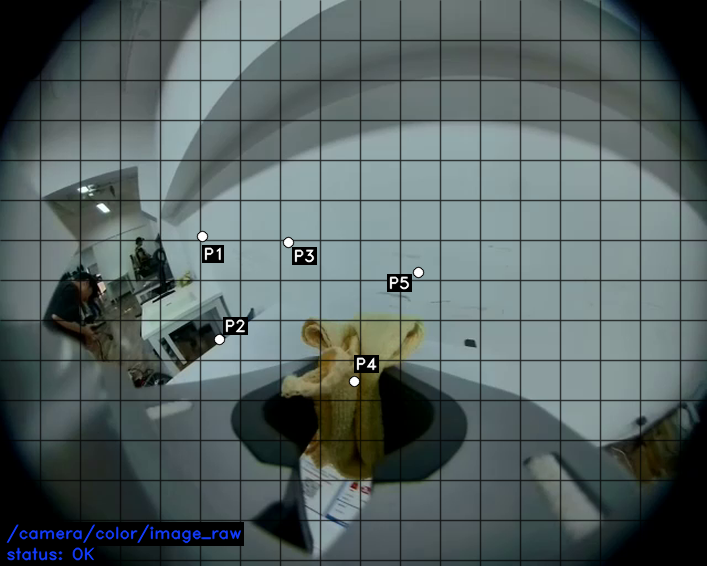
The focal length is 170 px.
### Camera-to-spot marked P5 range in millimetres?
328

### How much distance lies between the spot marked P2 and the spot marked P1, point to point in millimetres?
1387

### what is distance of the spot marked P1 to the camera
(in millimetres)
857

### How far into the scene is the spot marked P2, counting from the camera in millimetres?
1596

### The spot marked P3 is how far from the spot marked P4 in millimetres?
466

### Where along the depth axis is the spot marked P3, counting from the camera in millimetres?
471

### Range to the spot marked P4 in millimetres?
78

